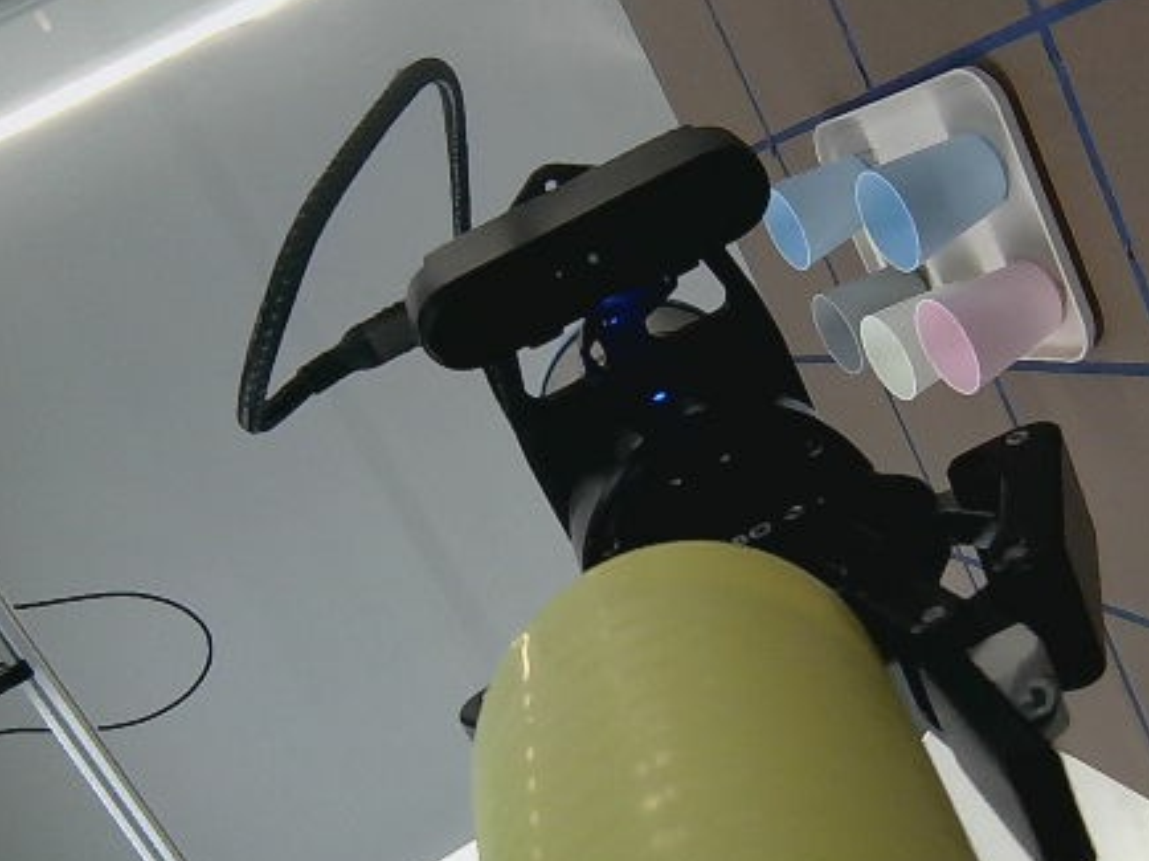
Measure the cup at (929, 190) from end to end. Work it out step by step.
Actual size ≈ 10.1 cm
Edge pixels: (869, 234), (992, 146)
Size in pixels = √((992 - 869)² + (234 - 146)²) = 151 px
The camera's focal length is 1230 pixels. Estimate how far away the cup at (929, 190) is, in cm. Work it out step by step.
Distance from the camera = focal length × actual size / size in pixels = 1230 × 10.1 / 151 = 82.3 cm
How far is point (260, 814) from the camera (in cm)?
200.0
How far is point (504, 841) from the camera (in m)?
0.153
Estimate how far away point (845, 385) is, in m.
1.356
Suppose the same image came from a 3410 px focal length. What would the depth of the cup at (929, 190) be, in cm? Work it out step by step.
Distance from the camera = focal length × actual size / size in pixels = 3410 × 10.1 / 151 = 228.1 cm
